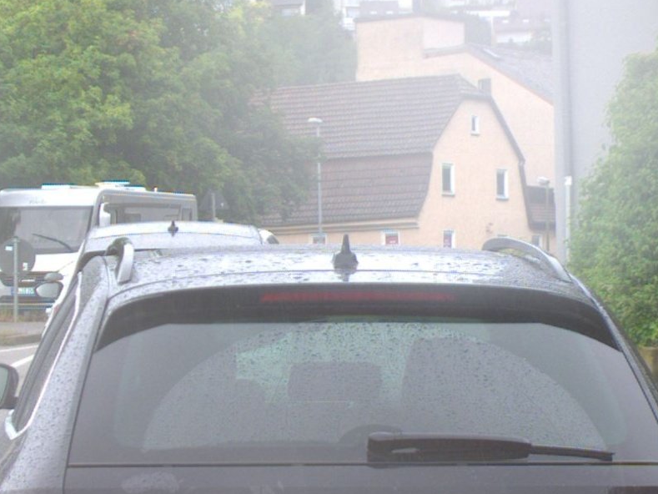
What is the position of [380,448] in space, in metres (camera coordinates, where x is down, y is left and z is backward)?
(0.37, -0.10, -5.32)

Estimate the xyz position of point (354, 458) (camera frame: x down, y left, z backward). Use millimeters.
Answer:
(391, -47, -5318)

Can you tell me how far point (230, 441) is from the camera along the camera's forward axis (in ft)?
17.5

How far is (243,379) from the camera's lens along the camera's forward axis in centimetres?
525

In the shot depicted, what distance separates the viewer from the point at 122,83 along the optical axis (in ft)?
202

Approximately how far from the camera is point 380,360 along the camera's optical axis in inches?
210

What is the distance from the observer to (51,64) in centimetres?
6116

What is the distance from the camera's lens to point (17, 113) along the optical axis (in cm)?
6063

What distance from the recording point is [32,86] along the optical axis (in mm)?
60595

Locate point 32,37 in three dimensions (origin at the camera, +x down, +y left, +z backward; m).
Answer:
(-4.52, 6.47, -62.10)

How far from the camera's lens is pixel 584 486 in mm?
5422

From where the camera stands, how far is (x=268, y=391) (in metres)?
5.29
